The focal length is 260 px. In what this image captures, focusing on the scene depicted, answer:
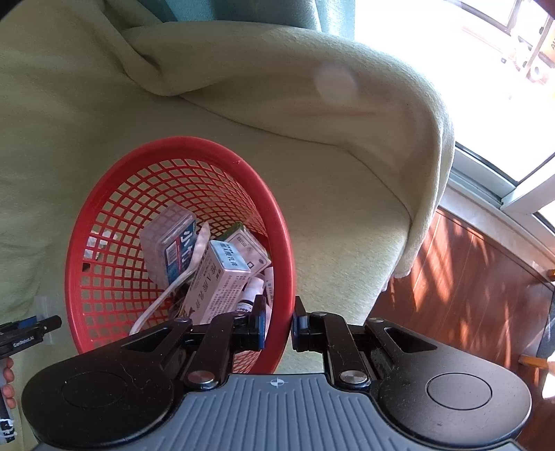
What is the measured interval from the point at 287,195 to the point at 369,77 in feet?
0.60

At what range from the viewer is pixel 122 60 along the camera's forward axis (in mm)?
306

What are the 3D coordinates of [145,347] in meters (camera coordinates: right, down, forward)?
(-0.043, 0.036, 0.071)

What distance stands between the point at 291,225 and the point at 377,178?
0.14 metres

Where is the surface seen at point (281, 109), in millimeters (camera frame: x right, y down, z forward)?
(6, -172, 315)

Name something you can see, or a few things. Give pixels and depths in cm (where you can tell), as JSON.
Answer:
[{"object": "wood floor", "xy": [468, 295], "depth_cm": 63.1}, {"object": "window", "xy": [486, 52]}]

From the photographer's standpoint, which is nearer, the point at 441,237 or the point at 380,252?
the point at 380,252

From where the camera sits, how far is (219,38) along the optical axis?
0.25 meters

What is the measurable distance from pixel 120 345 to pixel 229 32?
336 mm

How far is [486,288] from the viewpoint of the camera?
623 mm

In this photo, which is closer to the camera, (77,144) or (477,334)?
(77,144)

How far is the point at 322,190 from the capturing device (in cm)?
33.9

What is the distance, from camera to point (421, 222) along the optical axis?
1.069 ft

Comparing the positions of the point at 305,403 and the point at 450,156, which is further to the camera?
the point at 450,156

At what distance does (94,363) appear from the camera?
5.3 centimetres

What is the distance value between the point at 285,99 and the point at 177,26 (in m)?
0.21

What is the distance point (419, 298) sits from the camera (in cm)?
65.7

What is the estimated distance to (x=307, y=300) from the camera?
0.31 m
